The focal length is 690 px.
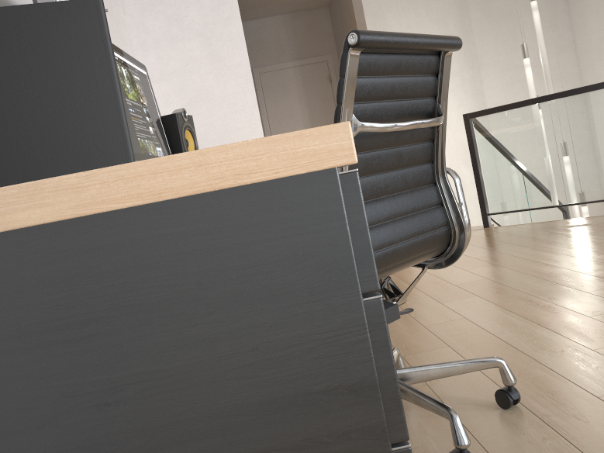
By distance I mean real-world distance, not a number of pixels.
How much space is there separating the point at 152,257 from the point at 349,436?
26 centimetres

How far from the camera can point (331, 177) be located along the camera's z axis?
26.2 inches

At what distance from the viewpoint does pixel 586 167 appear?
5.38 m

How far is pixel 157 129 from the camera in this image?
8.62 feet

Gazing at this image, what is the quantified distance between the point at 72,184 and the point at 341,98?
35.8 inches

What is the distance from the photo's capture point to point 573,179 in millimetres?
5458

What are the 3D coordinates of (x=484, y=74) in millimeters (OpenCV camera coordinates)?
(2227, -1846, 8349)

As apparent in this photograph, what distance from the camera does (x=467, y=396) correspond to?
201 cm

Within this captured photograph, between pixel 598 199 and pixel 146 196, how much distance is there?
17.4 ft

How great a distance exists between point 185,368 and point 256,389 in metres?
0.07

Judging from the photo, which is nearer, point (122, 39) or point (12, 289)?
point (12, 289)

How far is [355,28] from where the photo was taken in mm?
6793

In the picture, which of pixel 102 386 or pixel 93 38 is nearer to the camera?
pixel 102 386

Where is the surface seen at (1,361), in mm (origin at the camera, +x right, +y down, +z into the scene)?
(-285, 128, 652)

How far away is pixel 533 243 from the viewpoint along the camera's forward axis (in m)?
4.59

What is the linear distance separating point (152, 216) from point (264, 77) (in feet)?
25.3

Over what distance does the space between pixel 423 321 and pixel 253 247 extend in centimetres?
246

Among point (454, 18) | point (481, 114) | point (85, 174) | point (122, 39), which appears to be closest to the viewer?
point (85, 174)

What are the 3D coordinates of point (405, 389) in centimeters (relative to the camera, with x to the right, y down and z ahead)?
(25, 40, 170)

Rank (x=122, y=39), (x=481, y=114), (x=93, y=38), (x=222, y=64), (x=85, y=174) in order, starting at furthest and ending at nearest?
(x=481, y=114)
(x=222, y=64)
(x=122, y=39)
(x=93, y=38)
(x=85, y=174)

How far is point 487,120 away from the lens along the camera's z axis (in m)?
5.83

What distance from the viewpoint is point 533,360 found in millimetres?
2222

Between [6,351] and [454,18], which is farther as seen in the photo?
[454,18]
